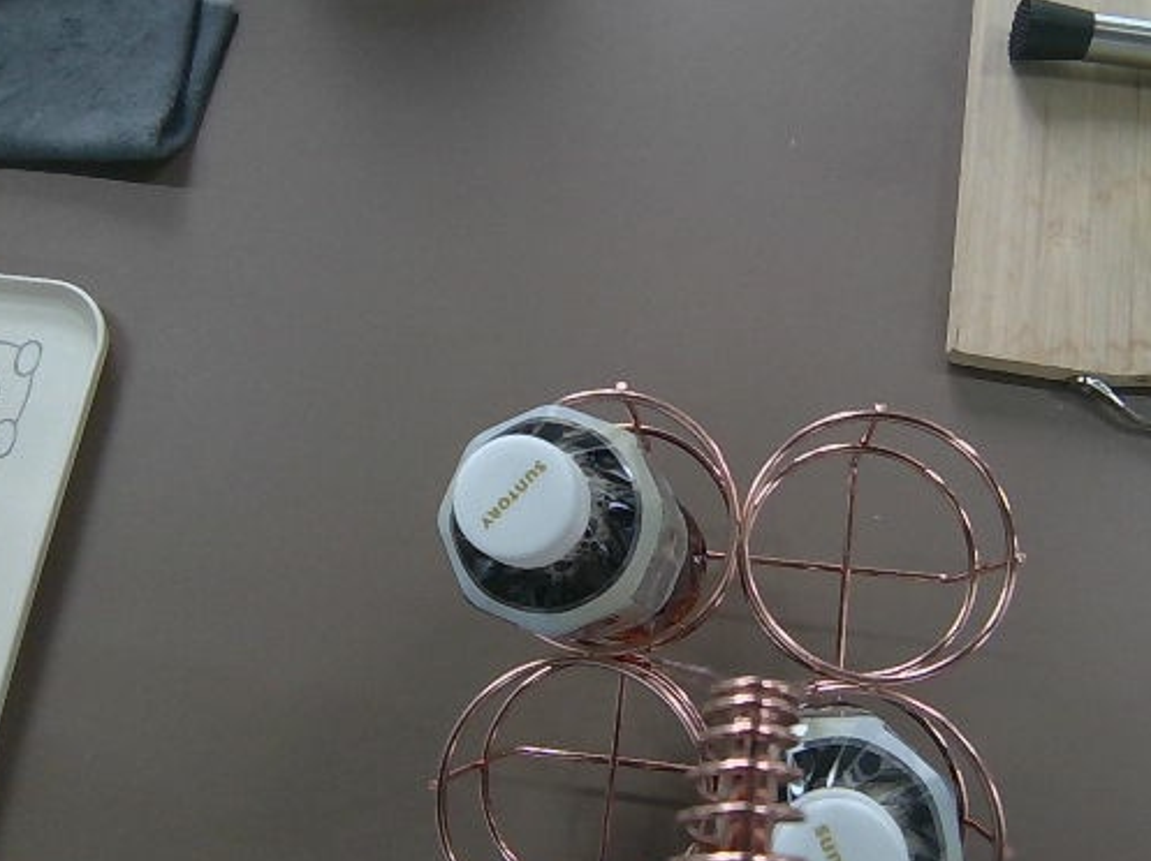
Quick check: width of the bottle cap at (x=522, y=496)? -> 3.7cm.
